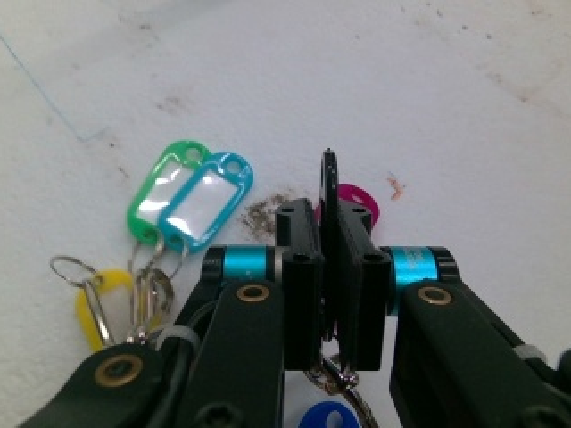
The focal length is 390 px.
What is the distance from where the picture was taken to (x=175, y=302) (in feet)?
0.45

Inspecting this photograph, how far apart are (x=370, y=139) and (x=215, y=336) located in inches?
5.37

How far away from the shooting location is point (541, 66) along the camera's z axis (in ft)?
0.68

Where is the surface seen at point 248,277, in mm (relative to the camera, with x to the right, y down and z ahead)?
(-8, 14, 86)

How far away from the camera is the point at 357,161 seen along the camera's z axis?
0.17 m

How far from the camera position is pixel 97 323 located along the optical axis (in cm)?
13.0

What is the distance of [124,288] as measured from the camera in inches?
5.38

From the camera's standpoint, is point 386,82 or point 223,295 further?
point 386,82

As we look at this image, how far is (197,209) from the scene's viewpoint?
0.490 ft

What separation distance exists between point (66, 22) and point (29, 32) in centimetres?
1.9

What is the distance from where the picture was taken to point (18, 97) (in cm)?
17.4

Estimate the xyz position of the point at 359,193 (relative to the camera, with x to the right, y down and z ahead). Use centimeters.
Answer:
(3.0, -0.8, 16.0)

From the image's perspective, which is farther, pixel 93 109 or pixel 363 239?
pixel 93 109

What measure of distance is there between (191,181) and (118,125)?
0.05 m

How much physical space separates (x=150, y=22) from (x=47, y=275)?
0.14 meters

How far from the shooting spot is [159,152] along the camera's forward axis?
166 millimetres

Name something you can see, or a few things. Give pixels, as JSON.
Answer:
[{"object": "thin black key tag", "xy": [329, 191]}]

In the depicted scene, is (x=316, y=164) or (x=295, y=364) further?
(x=316, y=164)
